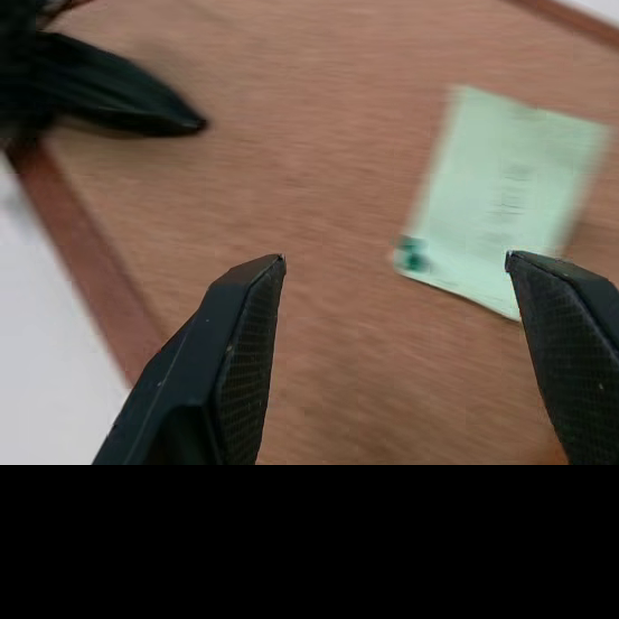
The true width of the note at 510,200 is 59 mm.
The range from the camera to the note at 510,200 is 165 mm.
